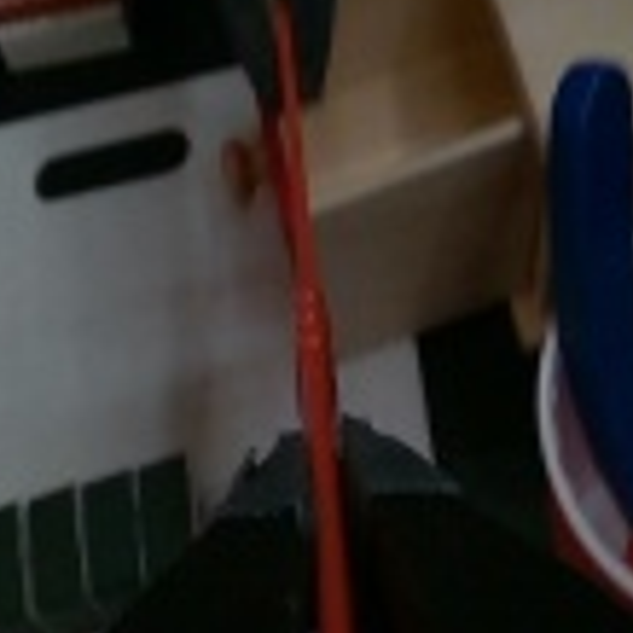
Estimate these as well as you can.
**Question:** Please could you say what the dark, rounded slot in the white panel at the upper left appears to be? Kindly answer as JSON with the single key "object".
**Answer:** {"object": "handle cutout"}

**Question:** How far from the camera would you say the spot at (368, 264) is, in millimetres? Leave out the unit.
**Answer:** 302

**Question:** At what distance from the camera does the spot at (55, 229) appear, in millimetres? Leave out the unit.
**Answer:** 381

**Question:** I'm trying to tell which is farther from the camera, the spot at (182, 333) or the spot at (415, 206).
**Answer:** spot at (182, 333)

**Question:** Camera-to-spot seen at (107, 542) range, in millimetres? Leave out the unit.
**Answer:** 302

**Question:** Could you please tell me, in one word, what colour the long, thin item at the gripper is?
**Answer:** Red

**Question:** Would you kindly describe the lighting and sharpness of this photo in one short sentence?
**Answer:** The photo is dim and rather blurry.

